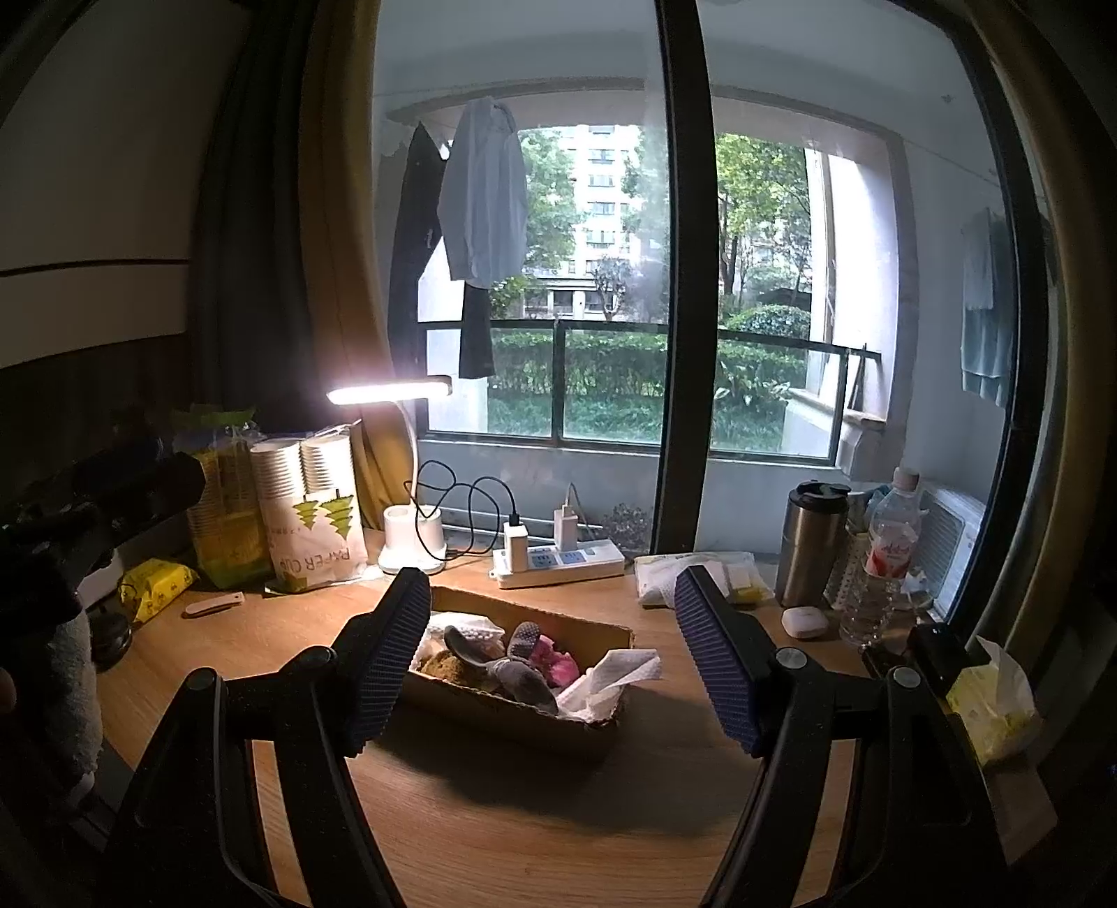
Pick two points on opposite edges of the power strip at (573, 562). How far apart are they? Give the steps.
Real size ≈ 19.4 cm
Endpoints: (492, 570), (623, 558)
Apparent size = √((623 − 492)² + (570 − 558)²) = 132 px
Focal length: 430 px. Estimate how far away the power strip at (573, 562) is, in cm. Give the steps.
Depth = focal length × real size / apparent size = 430 × 19.4 / 132 = 63.2 cm
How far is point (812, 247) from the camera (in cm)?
65.7
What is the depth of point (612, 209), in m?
0.646
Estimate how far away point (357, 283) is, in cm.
54.9
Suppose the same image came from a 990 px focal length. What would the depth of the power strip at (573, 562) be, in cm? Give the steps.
Depth = focal length × real size / apparent size = 990 × 19.4 / 132 = 145.5 cm
